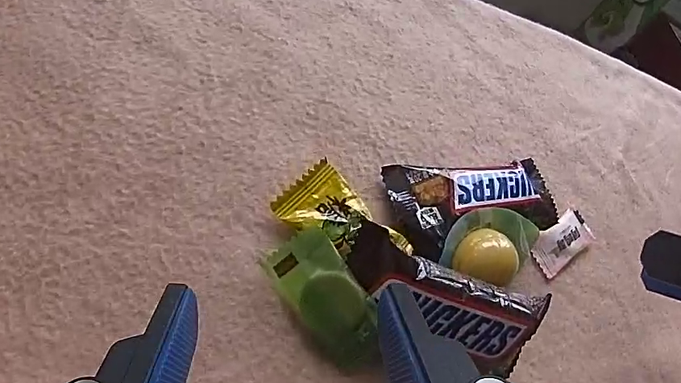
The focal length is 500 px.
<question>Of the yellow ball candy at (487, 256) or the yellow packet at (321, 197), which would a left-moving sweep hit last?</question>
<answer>The yellow packet.</answer>
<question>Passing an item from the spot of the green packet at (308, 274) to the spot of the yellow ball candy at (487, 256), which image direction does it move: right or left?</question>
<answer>Right.</answer>
